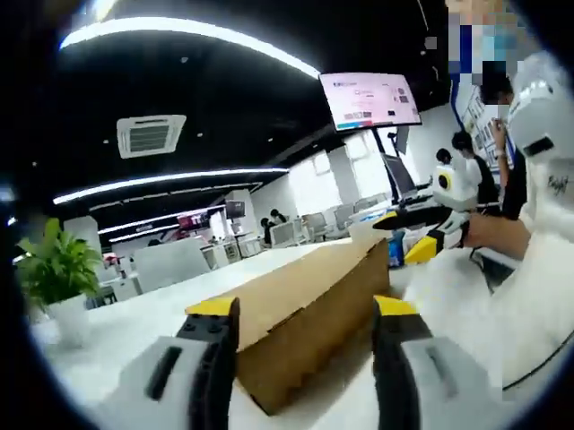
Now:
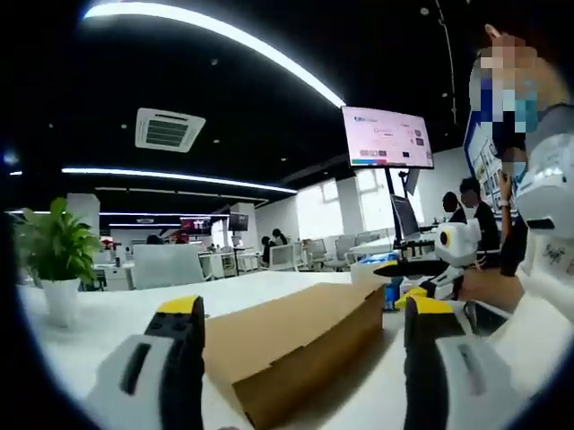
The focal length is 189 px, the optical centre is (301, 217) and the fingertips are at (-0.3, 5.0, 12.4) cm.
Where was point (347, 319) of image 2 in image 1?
[349, 276]
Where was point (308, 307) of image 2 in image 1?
[308, 269]
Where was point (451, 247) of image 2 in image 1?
[452, 190]
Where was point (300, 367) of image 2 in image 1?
[303, 335]
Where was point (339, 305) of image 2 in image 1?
[340, 264]
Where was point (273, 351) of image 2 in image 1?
[272, 319]
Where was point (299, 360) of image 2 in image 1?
[300, 325]
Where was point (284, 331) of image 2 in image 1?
[284, 295]
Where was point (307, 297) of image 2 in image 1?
[308, 261]
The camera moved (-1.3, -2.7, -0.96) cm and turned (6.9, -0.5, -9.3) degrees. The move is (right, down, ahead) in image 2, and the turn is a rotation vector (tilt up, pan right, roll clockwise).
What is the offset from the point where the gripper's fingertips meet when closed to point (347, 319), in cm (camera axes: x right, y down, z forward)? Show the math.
Same point in image 1: (349, 276)
Lens distortion: too large to triangulate
Depth ~ 20.8 cm
Right of the camera ~ 5.9 cm
Down from the camera ~ 12.8 cm
From the fingertips = (right, down, depth) - fingertips = (5.9, 12.8, 20.8) - (-0.3, 5.0, 12.4) = (6.2, 7.8, 8.4) cm
Between the fingers? no
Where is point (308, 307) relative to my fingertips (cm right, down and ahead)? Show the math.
Same point in image 1: (308, 269)
Lens distortion: too large to triangulate
Depth ~ 25.8 cm
Right of the camera ~ 1.2 cm
Down from the camera ~ 13.4 cm
From the fingertips = (right, down, depth) - fingertips = (1.2, 13.4, 25.8) - (-0.3, 5.0, 12.4) = (1.5, 8.4, 13.4) cm
Between the fingers? no
